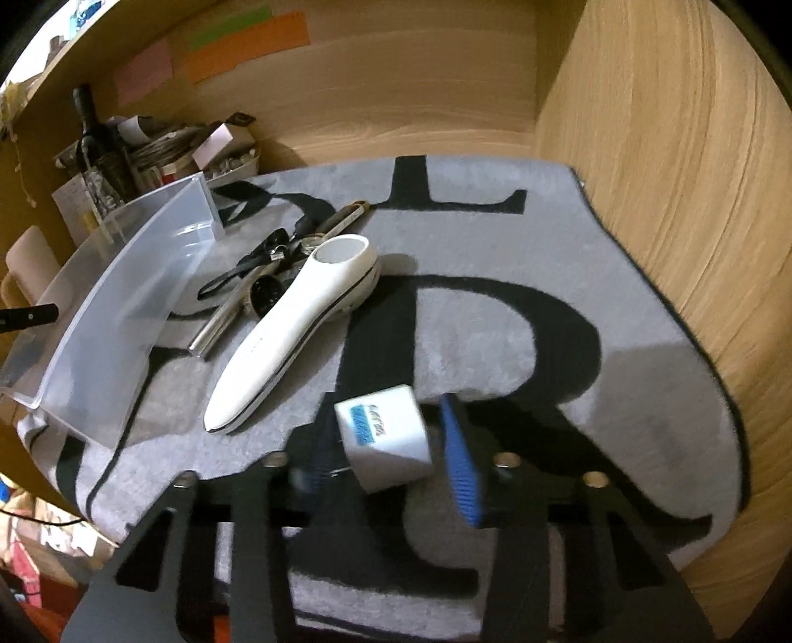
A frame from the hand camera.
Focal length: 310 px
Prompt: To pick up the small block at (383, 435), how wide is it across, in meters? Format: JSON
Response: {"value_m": 0.033}

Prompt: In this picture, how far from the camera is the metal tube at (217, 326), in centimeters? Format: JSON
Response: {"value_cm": 18.4}

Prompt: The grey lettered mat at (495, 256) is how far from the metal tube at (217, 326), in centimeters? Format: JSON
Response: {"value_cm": 20.7}

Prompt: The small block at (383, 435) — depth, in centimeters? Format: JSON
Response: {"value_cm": 11.1}

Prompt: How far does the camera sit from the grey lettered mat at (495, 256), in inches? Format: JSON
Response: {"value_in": 8.6}

